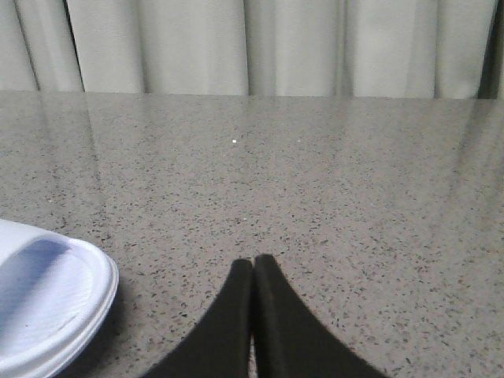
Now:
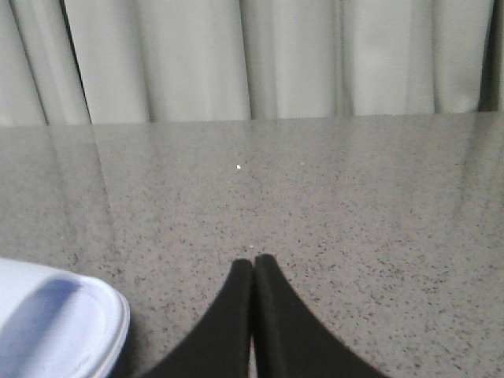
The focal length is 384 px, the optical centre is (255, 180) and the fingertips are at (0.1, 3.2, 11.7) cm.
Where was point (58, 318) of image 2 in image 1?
[44, 278]
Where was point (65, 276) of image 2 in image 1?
[53, 238]
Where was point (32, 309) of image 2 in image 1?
[18, 268]
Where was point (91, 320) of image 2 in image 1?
[78, 282]
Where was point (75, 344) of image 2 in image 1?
[61, 304]
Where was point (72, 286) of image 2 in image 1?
[60, 247]
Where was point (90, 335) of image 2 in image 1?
[76, 296]
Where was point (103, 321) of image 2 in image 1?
[91, 283]
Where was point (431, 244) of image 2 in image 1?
[425, 225]
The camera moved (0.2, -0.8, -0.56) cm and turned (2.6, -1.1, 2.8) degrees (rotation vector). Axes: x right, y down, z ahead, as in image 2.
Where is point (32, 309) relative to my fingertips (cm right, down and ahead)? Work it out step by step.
Match in image 1: (18, 268)
Lens distortion: small
Without the rotation = (18, 268) rotated by (-2.6, 1.1, -2.8) degrees = (30, 297)
Shift in y = 297 − 309 = -12 px
Pixels from centre = 297 − 180 = 117 px
Depth = (focal length × move down − pixels from centre × move ahead) ÷ shift = (384 × (-0.8) − 117 × (-0.56)) ÷ (-12) = (-307.2 − (-65.52)) ÷ (-12) = -241.68 ÷ (-12) = 20.1 cm
Right of the camera ≈ -11.4 cm
Down from the camera ≈ 6.7 cm
From the fingertips = (right, down, depth) − fingertips = (-11.4, 6.7, 20.1) − (0.1, 3.2, 11.7) = (-11.5, 3.5, 8.4) cm
Between the fingers? no
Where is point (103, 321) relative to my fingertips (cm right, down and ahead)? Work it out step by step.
Match in image 1: (91, 283)
Lens distortion: small
Without the rotation = (91, 283) rotated by (-2.6, 1.1, -2.8) degrees = (103, 309)
Shift in y = 309 − 321 = -12 px
Pixels from centre = 309 − 180 = 129 px
Depth = (focal length × move down − pixels from centre × move ahead) ÷ shift = (384 × (-0.8) − 129 × (-0.56)) ÷ (-12) = (-307.2 − (-72.24)) ÷ (-12) = -234.96 ÷ (-12) = 19.6 cm
Right of the camera ≈ -7.6 cm
Down from the camera ≈ 7.1 cm
From the fingertips = (right, down, depth) − fingertips = (-7.6, 7.1, 19.6) − (0.1, 3.2, 11.7) = (-7.7, 3.9, 7.9) cm
Between the fingers? no
